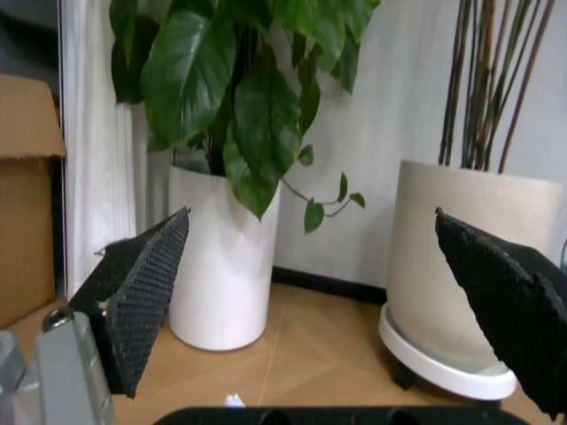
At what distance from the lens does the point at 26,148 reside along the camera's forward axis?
79.3 centimetres

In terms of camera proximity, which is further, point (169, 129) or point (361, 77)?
point (361, 77)

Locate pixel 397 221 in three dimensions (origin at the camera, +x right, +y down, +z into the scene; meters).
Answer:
(0.369, 0.018, 0.907)

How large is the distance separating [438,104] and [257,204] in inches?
35.59

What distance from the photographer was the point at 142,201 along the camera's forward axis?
98.4cm

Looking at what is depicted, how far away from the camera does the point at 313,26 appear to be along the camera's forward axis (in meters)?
0.621

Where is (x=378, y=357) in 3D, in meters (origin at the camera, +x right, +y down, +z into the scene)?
(0.334, 0.366, 0.974)

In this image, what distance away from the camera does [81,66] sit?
843mm

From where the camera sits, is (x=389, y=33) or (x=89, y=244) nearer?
(x=89, y=244)

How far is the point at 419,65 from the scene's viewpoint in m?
1.176

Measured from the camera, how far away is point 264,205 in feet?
2.472

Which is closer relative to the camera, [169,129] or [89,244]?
[169,129]

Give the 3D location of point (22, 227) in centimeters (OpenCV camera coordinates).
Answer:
(-78.7, 3.1, 86.1)

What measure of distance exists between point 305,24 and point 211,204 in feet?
1.395

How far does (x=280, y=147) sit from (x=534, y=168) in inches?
43.53

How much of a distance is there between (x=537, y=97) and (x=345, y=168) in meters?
0.764

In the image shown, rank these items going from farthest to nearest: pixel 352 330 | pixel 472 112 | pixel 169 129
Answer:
pixel 352 330
pixel 472 112
pixel 169 129

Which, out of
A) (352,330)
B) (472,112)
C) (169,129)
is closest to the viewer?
(169,129)

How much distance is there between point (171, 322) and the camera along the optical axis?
93.3cm

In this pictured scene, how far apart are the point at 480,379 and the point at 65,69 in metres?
1.382

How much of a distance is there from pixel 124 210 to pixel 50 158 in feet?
0.891

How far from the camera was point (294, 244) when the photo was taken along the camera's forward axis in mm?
1342

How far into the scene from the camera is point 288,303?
122.0cm
